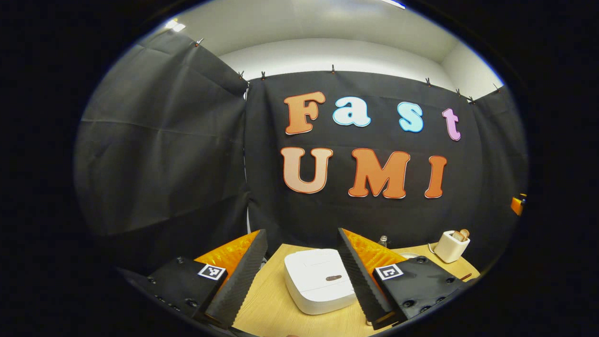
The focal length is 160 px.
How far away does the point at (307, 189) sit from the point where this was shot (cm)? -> Maybe 85.3 centimeters.
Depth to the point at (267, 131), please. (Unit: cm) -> Maybe 98.2 centimeters.
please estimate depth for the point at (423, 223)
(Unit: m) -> About 0.657 meters from the camera.
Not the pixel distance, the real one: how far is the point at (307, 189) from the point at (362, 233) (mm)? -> It's about 447 millimeters.
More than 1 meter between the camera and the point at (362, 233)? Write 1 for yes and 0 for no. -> 0
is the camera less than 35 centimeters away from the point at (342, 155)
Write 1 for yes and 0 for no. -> 0
